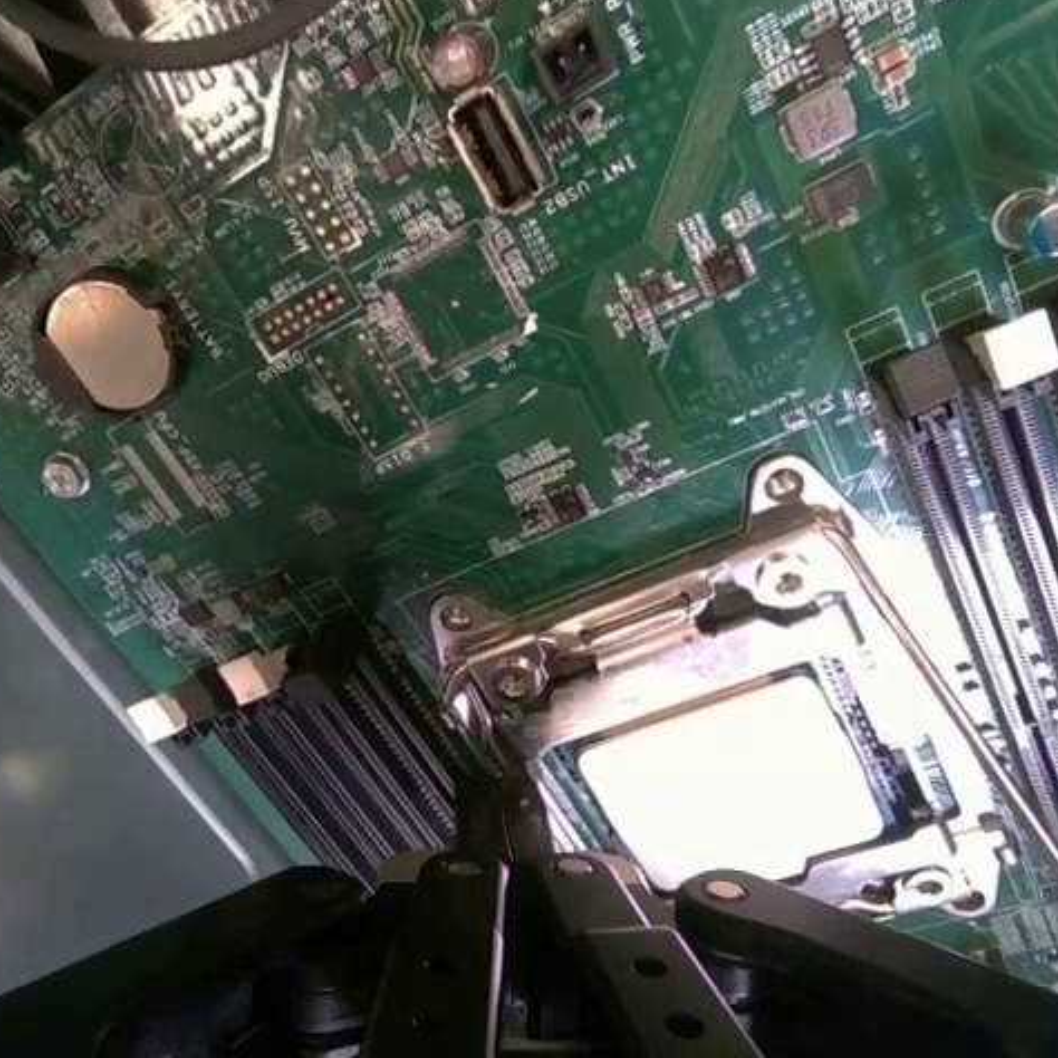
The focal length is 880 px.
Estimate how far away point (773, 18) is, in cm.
10.4
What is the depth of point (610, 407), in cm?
12.9
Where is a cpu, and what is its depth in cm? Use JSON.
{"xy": [733, 773], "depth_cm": 14.7}
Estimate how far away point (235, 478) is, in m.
0.14
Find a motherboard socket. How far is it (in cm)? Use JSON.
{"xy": [789, 572], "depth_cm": 13.1}
